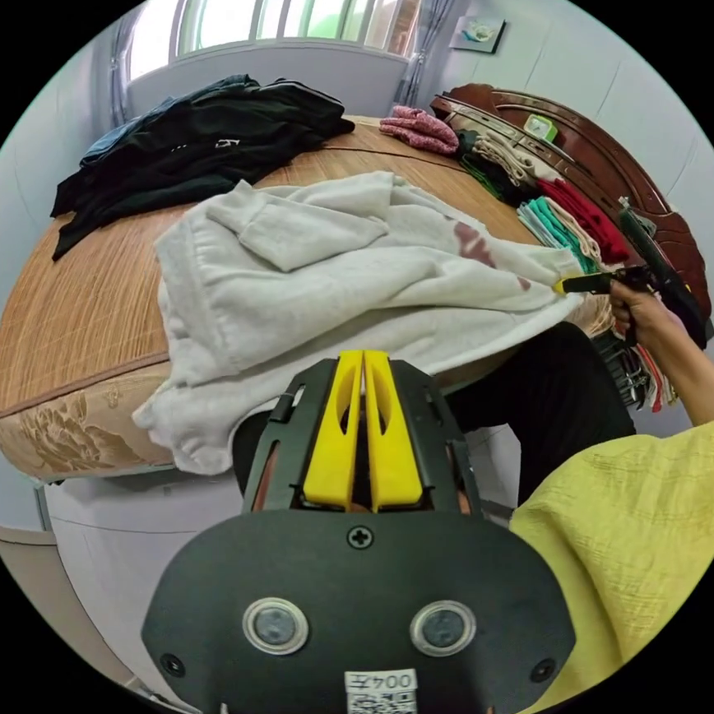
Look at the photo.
> Camera-to-spot at (317, 151) range in meters?
0.742 metres
> Camera-to-spot at (383, 160) range in meters?
0.789 metres
> Camera-to-spot at (437, 160) range in meters?
0.962 metres
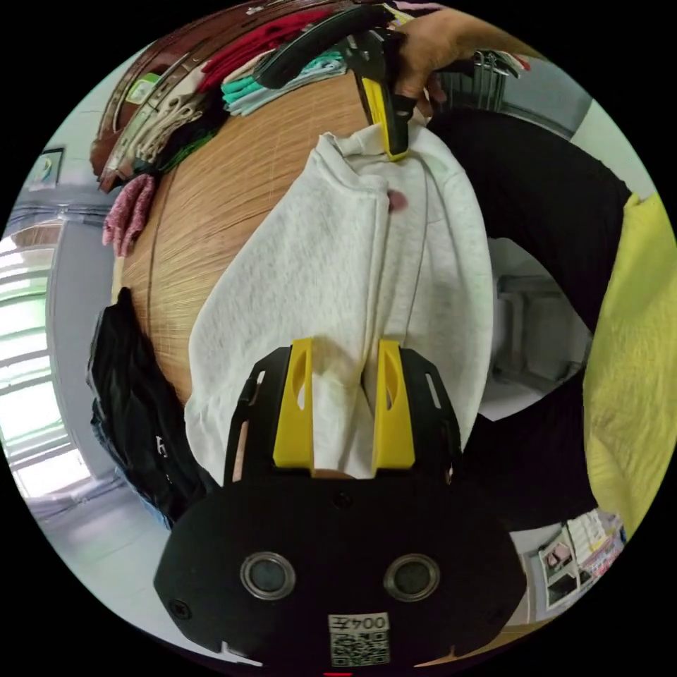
> Camera-to-spot at (177, 286) range in meters?
0.486 metres
> Camera-to-spot at (170, 415) range in meters?
0.514 metres
> Camera-to-spot at (260, 209) range in meters?
0.351 metres
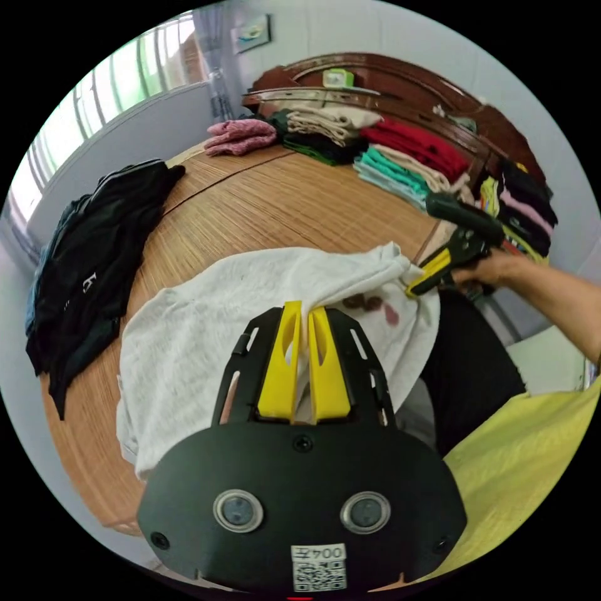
> Camera-to-spot at (428, 173) range in meters?
0.461 metres
> Camera-to-spot at (166, 257) range in meters?
0.484 metres
> Camera-to-spot at (357, 176) range in meters?
0.695 metres
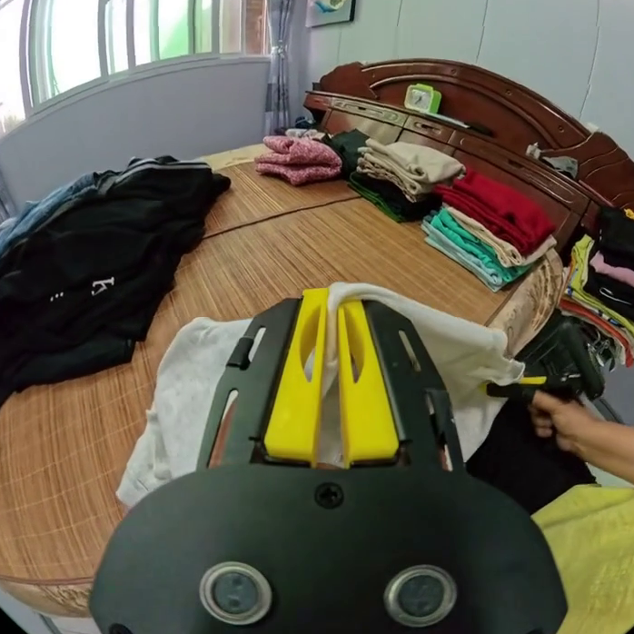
> Camera-to-spot at (132, 337) range in meters?
0.621 metres
> Camera-to-spot at (229, 99) range in meters?
2.083 metres
> Camera-to-spot at (222, 99) range in meters?
2.045 metres
